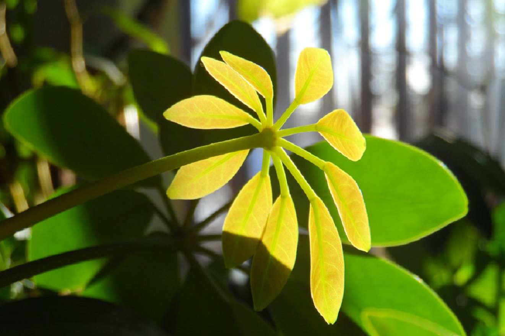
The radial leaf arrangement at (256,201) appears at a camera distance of 22.0 cm.
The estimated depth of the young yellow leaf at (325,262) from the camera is 19.9 cm.
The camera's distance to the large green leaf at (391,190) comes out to 26.8 cm.
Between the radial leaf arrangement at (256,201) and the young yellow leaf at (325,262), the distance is 4.0 cm.
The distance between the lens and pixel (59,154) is 28.6 cm.
